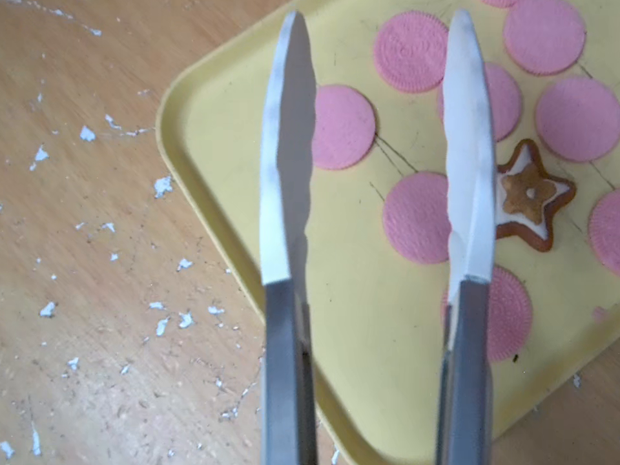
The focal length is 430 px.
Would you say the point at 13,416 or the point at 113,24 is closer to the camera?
the point at 13,416

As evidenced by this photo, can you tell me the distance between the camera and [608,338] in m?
0.18

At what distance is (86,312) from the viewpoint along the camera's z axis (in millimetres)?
227

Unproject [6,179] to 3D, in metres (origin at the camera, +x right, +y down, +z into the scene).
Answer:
(-0.155, -0.024, 0.249)

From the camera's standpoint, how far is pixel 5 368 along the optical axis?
0.23 meters

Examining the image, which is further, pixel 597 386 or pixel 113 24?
pixel 113 24

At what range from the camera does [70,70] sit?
25.8 cm

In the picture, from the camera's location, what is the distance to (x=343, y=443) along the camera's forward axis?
189 mm

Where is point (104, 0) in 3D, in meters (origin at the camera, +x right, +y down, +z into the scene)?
(-0.112, -0.120, 0.266)

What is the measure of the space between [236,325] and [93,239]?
0.09 m

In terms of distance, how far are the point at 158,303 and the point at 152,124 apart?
0.09 meters

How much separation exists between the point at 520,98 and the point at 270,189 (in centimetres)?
17.2

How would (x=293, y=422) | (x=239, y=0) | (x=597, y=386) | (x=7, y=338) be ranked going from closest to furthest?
(x=293, y=422)
(x=597, y=386)
(x=7, y=338)
(x=239, y=0)

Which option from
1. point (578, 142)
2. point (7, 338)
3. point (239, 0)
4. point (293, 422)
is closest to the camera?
point (293, 422)

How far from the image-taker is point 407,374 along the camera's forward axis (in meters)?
0.20

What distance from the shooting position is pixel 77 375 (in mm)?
220

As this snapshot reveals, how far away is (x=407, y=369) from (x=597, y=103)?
159 millimetres

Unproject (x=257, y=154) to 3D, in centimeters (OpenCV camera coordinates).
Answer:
(-2.5, -3.7, 23.0)

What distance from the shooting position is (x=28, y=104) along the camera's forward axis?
0.843 ft

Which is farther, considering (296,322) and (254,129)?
(254,129)

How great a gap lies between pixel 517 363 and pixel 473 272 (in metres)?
0.13

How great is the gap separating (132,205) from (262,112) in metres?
0.08

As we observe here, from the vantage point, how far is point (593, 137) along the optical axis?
0.20 m
